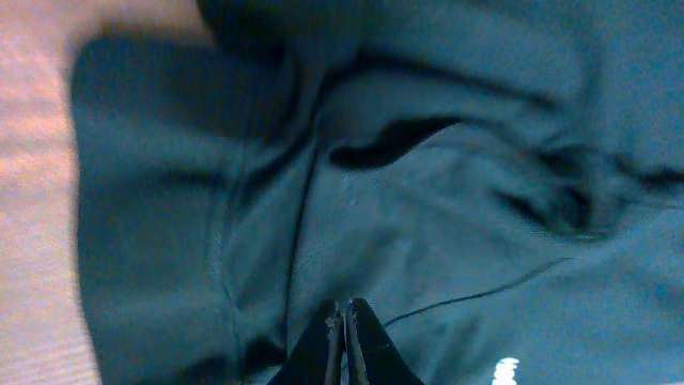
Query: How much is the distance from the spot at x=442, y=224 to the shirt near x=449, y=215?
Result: 5 millimeters.
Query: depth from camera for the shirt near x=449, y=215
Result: 172 millimeters.
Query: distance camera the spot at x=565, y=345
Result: 209 millimeters.
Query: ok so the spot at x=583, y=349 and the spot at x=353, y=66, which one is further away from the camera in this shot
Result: The spot at x=583, y=349.
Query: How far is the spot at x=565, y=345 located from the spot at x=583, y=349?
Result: 12 millimeters.
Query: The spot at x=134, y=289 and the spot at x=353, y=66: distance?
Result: 143 millimeters.
